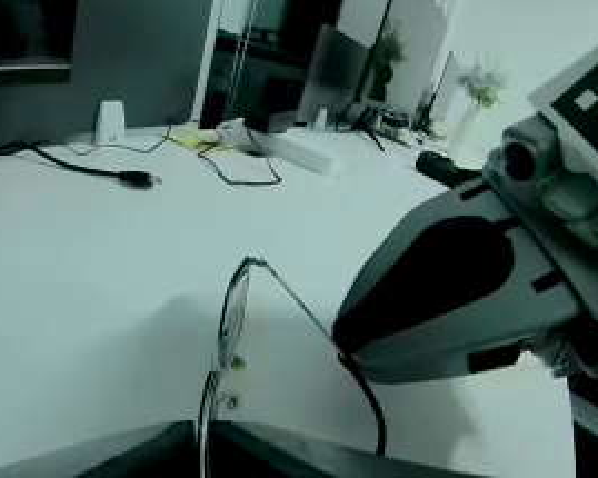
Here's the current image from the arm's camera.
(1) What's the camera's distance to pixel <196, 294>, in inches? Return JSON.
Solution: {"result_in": 8.7}
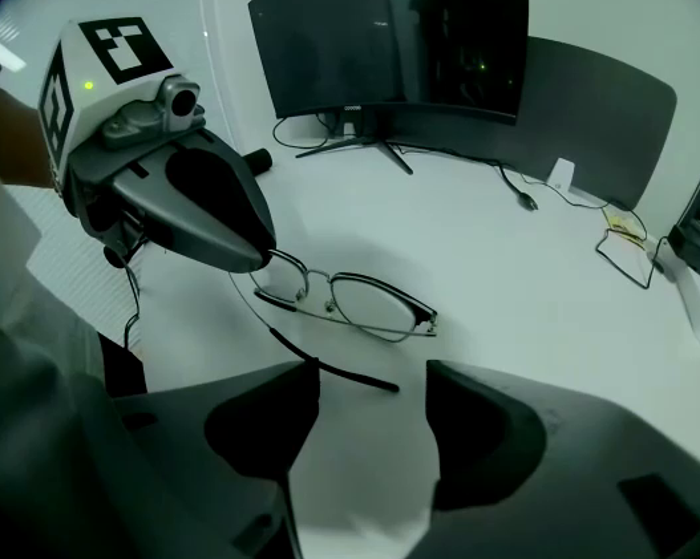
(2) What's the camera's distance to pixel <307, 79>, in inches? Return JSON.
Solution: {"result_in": 13.4}
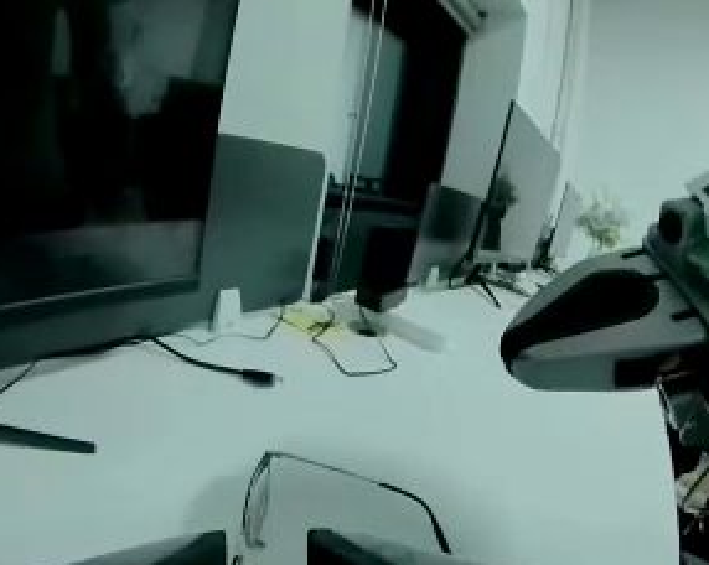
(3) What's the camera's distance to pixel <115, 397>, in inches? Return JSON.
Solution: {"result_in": 11.7}
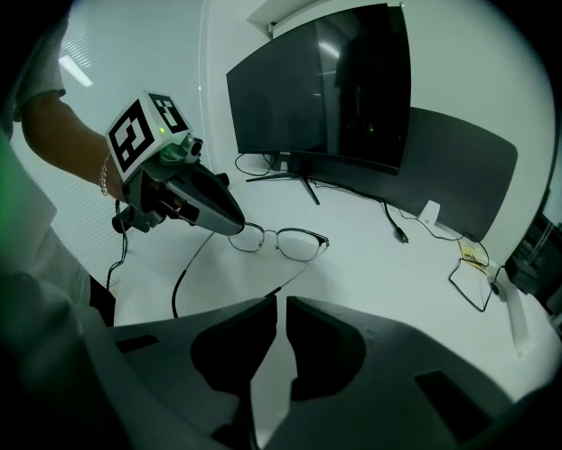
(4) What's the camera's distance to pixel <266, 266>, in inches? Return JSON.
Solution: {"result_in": 7.2}
